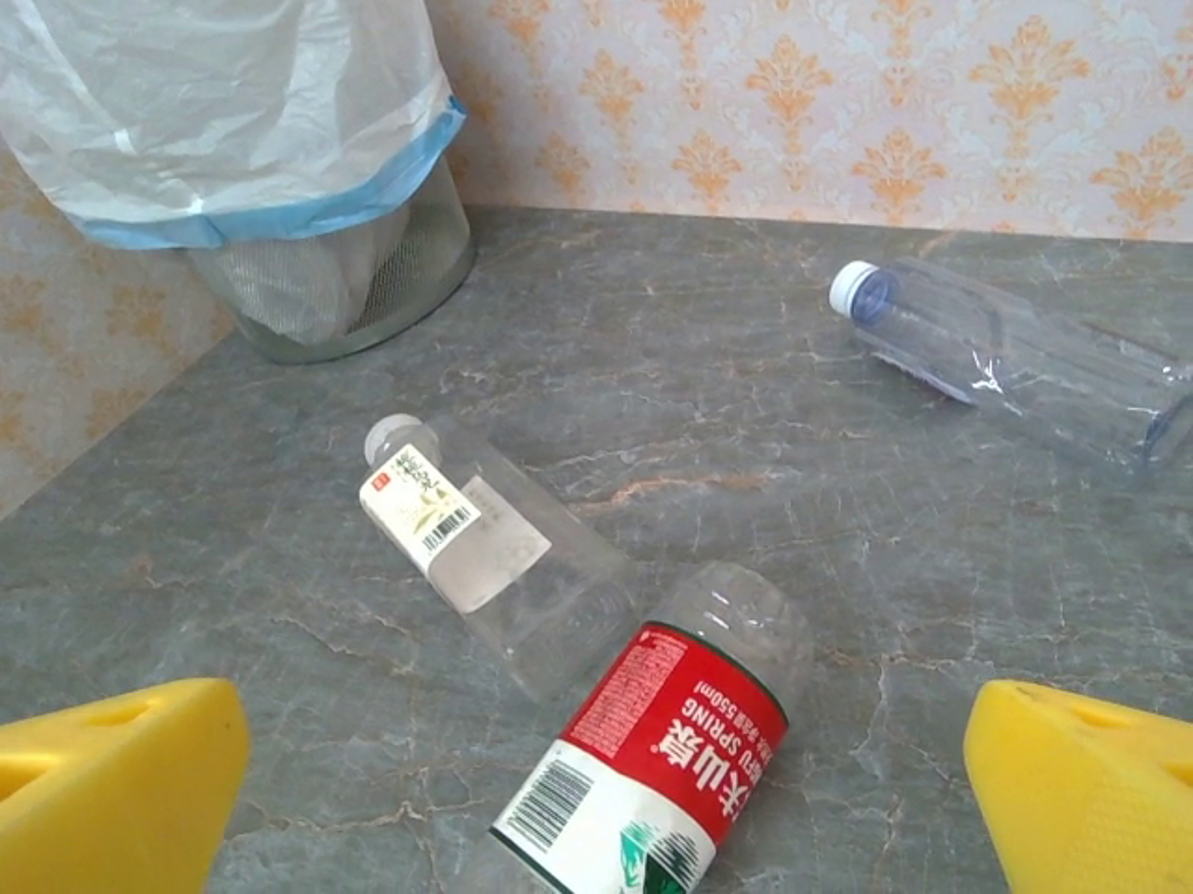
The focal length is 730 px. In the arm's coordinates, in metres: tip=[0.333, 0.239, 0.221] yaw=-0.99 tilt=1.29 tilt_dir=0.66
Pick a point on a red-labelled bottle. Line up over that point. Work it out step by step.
Red-labelled bottle: at (653, 764)
Spot straight below the gripper: below the picture
Offset right in the picture ≈ -0.023 m
Offset up in the picture ≈ 0.056 m
Picture right, in the arm's axes = (cos(yaw), sin(yaw)) = (cos(-0.99), sin(-0.99)) = (0.549, -0.836)
Picture up, in the arm's axes = (-sin(yaw), cos(yaw)) = (0.836, 0.549)
Move = offset right · picture right + offset up · picture up = -0.023 · (0.549, -0.836) + 0.056 · (0.836, 0.549) = (0.034, 0.050) m
New position = tip + move = (0.333, 0.239) + (0.034, 0.050) = (0.367, 0.289) m
Length of the move = √(0.034² + 0.050²) = 0.060 m
Already lined up (within 0.02 m)? 0.060 ≥ 0.02, so no
